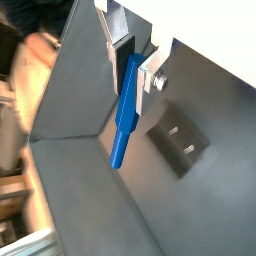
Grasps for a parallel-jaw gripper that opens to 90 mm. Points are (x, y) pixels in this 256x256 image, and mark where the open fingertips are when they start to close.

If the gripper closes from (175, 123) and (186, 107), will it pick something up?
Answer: Yes

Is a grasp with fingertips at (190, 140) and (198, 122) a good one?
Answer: Yes

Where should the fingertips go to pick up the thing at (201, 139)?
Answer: [[184, 130], [193, 117]]

